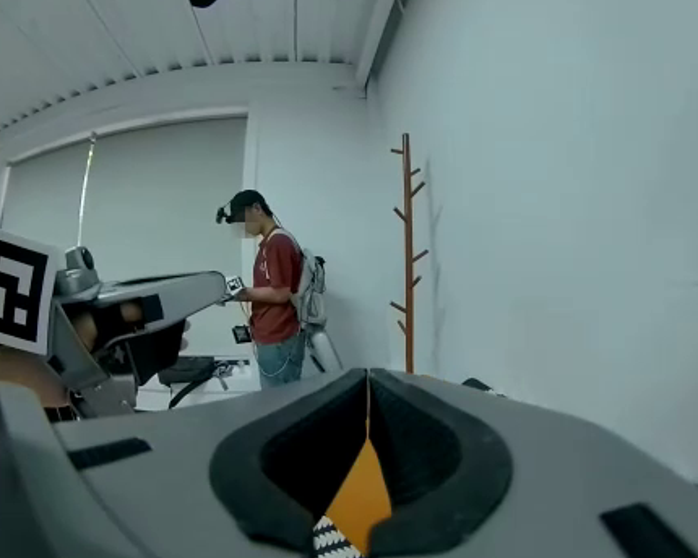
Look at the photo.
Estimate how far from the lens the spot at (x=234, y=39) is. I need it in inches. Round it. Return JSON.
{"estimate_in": 52}
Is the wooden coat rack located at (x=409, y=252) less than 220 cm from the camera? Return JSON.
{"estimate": true}
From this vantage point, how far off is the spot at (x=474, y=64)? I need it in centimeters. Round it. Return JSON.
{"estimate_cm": 62}
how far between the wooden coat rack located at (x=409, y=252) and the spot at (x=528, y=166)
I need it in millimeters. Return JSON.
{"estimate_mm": 582}
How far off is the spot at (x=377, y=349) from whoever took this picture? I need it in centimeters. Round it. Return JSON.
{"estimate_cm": 190}
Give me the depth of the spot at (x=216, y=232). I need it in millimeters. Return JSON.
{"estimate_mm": 1882}
